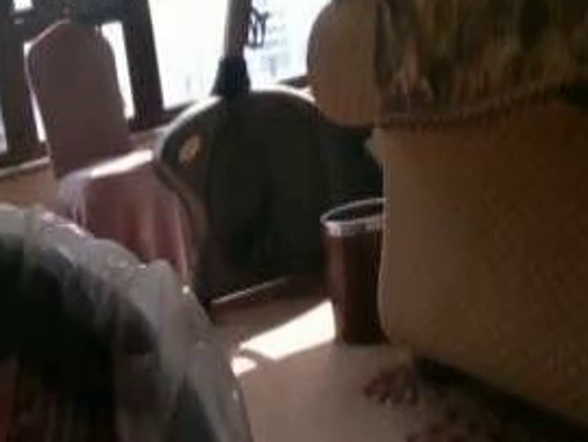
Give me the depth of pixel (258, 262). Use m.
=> The photo places pixel (258, 262) at a depth of 2.55 m.
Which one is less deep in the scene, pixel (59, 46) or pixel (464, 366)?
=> Of pixel (59, 46) and pixel (464, 366), the one in front from the camera's view is pixel (464, 366).
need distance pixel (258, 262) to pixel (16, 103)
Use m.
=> The distance of pixel (258, 262) from pixel (16, 103) is about 1.33 m.
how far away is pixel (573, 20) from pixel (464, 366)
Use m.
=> The distance of pixel (464, 366) from pixel (573, 20) is about 0.66 m.
